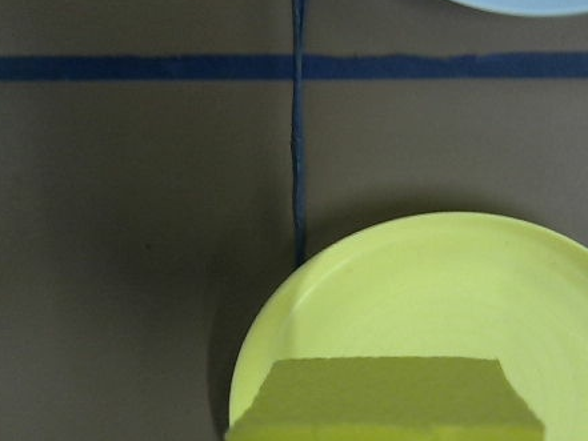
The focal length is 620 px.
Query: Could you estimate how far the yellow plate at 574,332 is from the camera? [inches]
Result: Around 9.7 in.
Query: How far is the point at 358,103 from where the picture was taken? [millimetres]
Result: The point at 358,103 sits about 245 mm away.
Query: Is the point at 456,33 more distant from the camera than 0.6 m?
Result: no
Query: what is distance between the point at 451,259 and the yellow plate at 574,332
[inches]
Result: Roughly 2.4 in in a straight line.
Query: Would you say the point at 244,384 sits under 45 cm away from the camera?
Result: yes
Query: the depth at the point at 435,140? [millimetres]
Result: About 243 mm from the camera.
